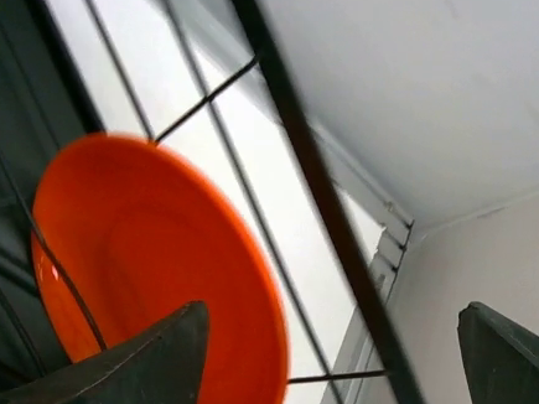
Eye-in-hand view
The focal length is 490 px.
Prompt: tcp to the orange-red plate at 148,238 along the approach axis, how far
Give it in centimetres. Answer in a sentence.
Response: Looking down the gripper's axis, the fingertips are behind the orange-red plate at 148,238 by 6.8cm.

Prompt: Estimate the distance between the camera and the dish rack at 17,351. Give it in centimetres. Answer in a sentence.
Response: The distance between the lens and the dish rack at 17,351 is 24.2cm.

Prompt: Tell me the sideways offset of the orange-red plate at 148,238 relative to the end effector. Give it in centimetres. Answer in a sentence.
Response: Measured left/right from the fingertips, the orange-red plate at 148,238 sits 8.5cm left.

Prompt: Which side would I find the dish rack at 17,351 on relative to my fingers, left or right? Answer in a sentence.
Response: Measured against the claw, the dish rack at 17,351 lies left.

